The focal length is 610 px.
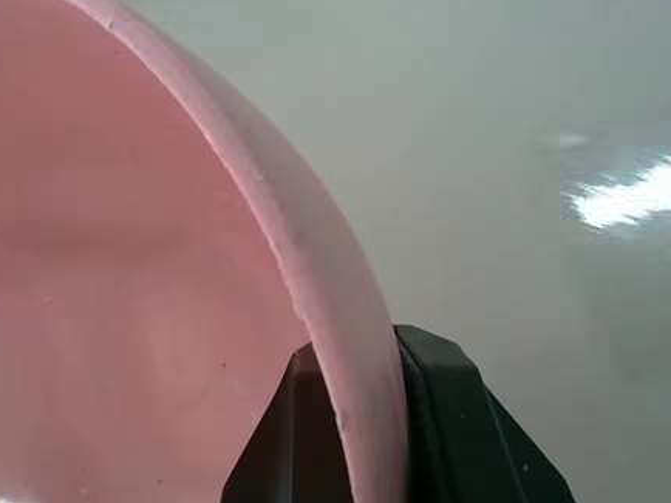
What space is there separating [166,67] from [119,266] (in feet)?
0.27

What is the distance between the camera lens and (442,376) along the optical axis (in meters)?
0.07

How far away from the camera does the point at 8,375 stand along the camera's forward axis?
14.7 cm

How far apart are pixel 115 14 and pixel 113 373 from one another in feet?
0.33

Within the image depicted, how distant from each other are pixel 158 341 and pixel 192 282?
0.02 m

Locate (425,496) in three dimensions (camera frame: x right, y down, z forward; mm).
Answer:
(10, 26, 63)

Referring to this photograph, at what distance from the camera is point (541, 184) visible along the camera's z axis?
0.483ft

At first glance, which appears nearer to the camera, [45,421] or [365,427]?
[365,427]

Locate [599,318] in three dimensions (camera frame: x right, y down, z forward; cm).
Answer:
(5.8, 1.5, 13.6)

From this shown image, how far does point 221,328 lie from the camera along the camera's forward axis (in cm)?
12.9

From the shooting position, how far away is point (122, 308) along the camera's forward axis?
139 millimetres

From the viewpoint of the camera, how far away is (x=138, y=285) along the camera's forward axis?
0.448 feet

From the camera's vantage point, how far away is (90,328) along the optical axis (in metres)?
0.14

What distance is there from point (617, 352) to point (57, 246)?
0.13 metres

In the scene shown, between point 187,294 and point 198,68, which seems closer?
point 198,68

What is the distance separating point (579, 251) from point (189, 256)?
8.7cm

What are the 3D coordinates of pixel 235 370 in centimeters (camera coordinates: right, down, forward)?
(-2.1, 2.5, 12.8)

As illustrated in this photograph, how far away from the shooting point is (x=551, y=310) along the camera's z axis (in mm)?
139

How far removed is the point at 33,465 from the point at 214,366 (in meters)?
0.06

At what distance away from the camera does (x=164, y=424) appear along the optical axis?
0.455ft
